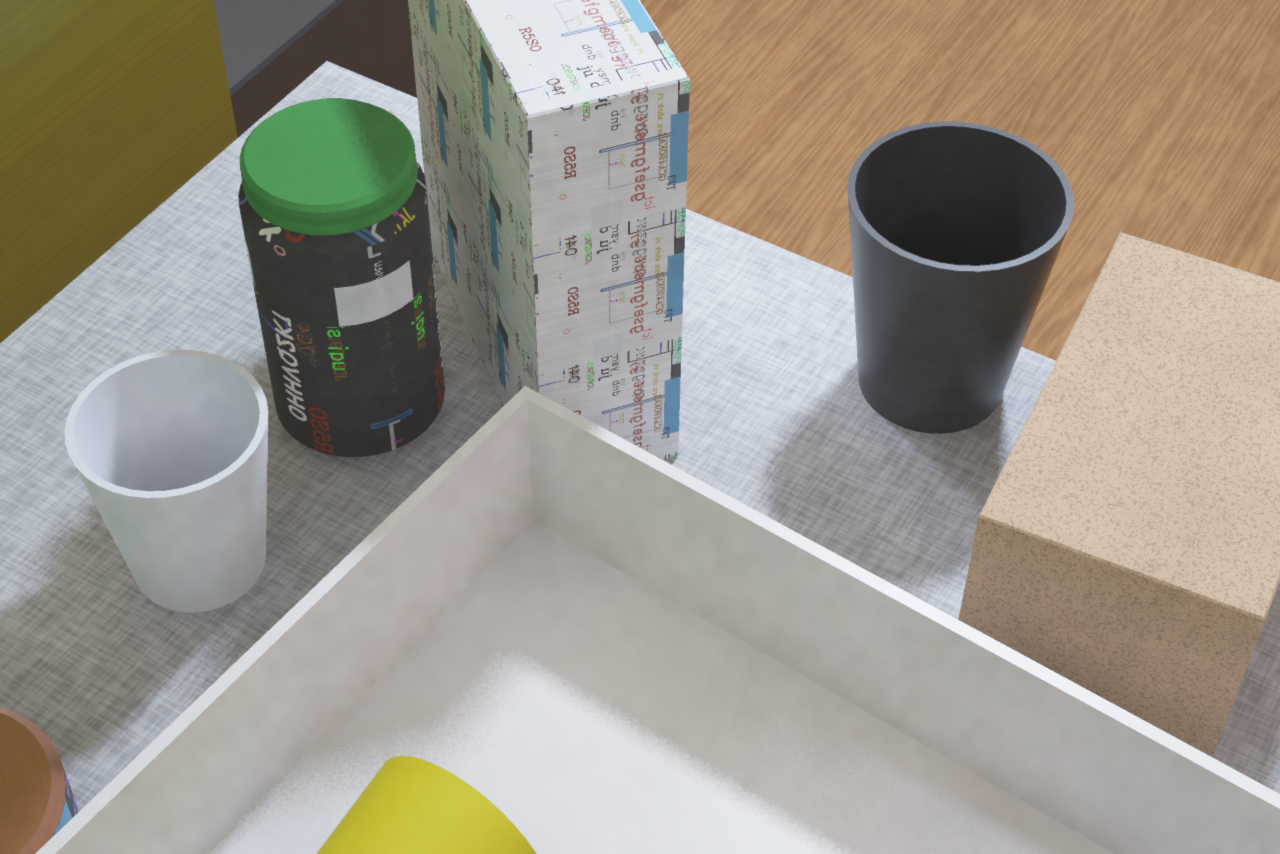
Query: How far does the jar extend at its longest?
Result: 148 millimetres end to end.
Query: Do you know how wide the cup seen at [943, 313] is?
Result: Something like 79 millimetres.
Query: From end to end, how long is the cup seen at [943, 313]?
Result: I'd put the cup seen at [943, 313] at 126 millimetres.
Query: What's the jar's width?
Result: 69 millimetres wide.
